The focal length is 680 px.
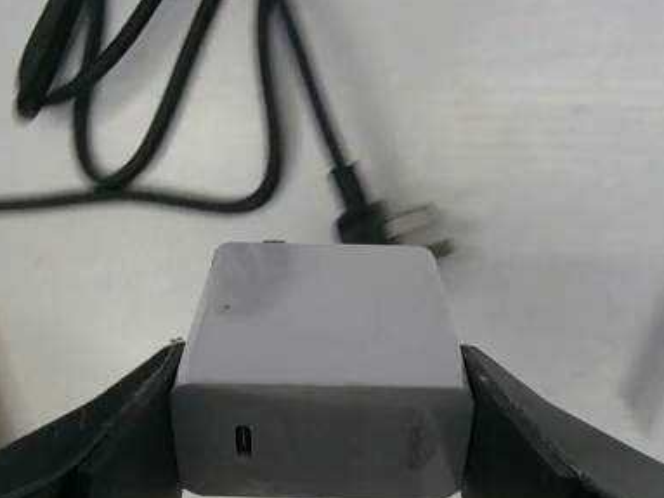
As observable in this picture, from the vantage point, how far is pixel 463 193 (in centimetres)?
26.9

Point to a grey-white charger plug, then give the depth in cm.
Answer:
[318,366], 12.5 cm

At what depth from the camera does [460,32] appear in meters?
0.263

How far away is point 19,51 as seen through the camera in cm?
31.8

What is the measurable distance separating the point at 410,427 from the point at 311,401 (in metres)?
0.018

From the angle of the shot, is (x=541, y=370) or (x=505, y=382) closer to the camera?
(x=505, y=382)

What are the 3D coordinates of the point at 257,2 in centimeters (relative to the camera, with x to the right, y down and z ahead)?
(-3.1, -10.0, 28.3)

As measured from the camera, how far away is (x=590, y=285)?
0.259 meters

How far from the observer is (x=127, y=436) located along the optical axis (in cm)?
9.6

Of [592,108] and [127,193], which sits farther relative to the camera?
[127,193]

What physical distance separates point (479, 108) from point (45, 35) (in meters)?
0.184

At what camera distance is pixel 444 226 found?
0.273 m

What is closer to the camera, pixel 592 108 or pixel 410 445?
pixel 410 445

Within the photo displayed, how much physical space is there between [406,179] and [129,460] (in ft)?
0.645

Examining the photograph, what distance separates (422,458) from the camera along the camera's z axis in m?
0.124

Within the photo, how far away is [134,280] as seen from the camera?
1.033ft

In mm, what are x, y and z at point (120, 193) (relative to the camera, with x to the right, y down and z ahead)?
(-95, -25, 309)

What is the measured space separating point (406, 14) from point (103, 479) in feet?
0.742
